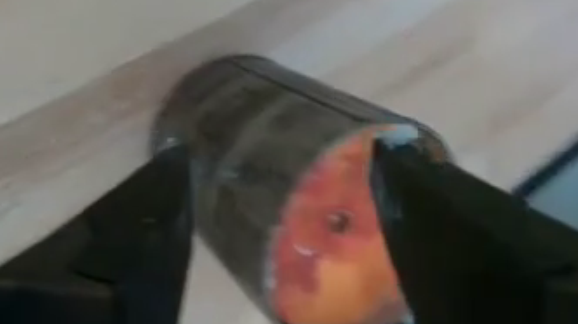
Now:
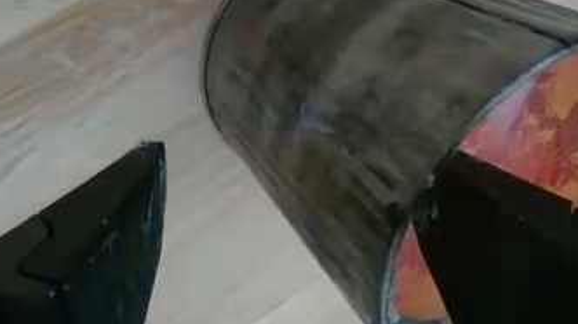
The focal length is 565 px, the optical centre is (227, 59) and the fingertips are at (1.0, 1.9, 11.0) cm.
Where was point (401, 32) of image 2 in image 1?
[280, 116]
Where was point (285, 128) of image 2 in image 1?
[209, 176]
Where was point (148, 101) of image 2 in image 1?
[107, 170]
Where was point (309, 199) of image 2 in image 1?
[220, 223]
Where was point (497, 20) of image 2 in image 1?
[330, 110]
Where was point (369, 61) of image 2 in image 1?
[261, 134]
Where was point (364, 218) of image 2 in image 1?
[253, 225]
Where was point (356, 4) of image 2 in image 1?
[256, 99]
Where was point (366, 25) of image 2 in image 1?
[261, 112]
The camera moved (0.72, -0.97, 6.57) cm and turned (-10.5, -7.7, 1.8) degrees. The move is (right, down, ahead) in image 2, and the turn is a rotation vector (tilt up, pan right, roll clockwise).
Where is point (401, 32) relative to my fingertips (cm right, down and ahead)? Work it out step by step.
In image 1: (280, 116)
Lens distortion: small
With the camera's turn undone = (280, 116) rotated by (10.5, 7.7, -1.8) degrees = (358, 9)
Disparity in x = 358 − 401 = -43 px
Pixels from centre = 358 − 227 = 131 px
Depth = (focal length × move right − pixels from centre × move ahead) / disparity = (565 × 0.72 − 131 × 6.57) / (-43) = (406.8 − 860.67) / (-43) = -453.87 / (-43) = 10.6 cm
Right of the camera = (x − centre x) × depth / focal length = (401 − 227) × 10.6 / 565 = 3.3 cm
Down from the camera = (y − centre y) × depth / focal length = (32 − 59) × 10.6 / 565 = -0.5 cm
Offset = (right, down, depth) − fingertips = (3.3, -0.5, 10.6) − (1.0, 1.9, 11.0) = (2.3, -2.4, -0.4) cm
Would the fingertips close on that exact spot? no
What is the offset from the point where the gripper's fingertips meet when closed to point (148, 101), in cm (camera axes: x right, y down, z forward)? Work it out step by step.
In image 1: (107, 170)
Lens distortion: small
With the camera's turn undone = (107, 170) rotated by (10.5, 7.7, -1.8) degrees = (188, 66)
Disparity in x = 188 − 148 = 40 px
Pixels from centre = 188 − 227 = -39 px
Depth = (focal length × move right − pixels from centre × move ahead) / disparity = (565 × 0.72 − (-39) × 6.57) / 40 = (406.8 − (-256.23)) / 40 = 663.03 / 40 = 16.6 cm
Right of the camera = (x − centre x) × depth / focal length = (148 − 227) × 16.6 / 565 = -2.3 cm
Down from the camera = (y − centre y) × depth / focal length = (101 − 59) × 16.6 / 565 = 1.2 cm
Offset = (right, down, depth) − fingertips = (-2.3, 1.2, 16.6) − (1.0, 1.9, 11.0) = (-3.3, -0.7, 5.6) cm
Would the fingertips close on that exact spot? no
